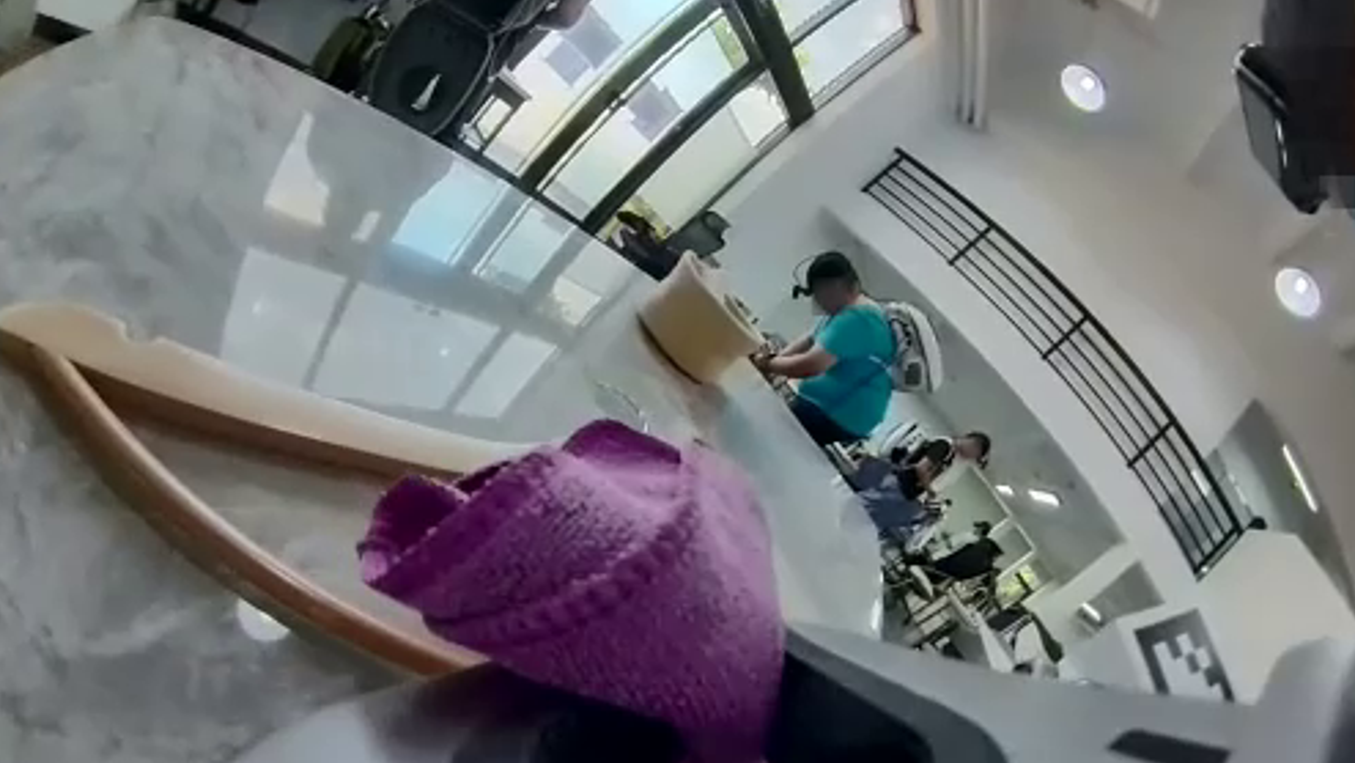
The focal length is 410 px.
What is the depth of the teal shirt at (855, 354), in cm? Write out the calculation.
Actual size: about 52.8 cm
Edge pixels: (837, 420), (869, 307)
Size in pixels = sqrt((869 - 837)^2 + (420 - 307)^2) = 117 px
Depth = focal length * actual size / size in pixels = 410 * 52.8 / 117 = 185.0 cm
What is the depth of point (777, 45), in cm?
297.3
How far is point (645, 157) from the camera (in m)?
3.382
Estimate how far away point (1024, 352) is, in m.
3.752
